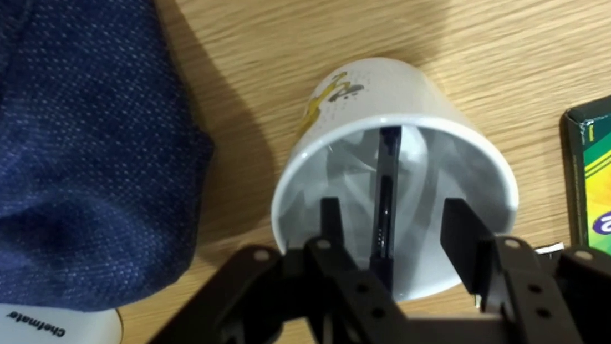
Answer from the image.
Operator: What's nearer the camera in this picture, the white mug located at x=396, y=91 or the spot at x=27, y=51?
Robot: white mug located at x=396, y=91
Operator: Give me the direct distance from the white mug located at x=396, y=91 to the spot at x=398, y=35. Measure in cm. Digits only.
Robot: 6.2
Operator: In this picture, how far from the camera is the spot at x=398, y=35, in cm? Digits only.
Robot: 20.2
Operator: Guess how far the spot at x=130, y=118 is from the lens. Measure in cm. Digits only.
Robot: 18.8
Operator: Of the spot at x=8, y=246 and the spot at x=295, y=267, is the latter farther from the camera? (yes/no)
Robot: No
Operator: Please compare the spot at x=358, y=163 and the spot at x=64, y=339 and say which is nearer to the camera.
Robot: spot at x=358, y=163
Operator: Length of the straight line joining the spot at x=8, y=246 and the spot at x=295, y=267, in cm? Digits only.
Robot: 17.5
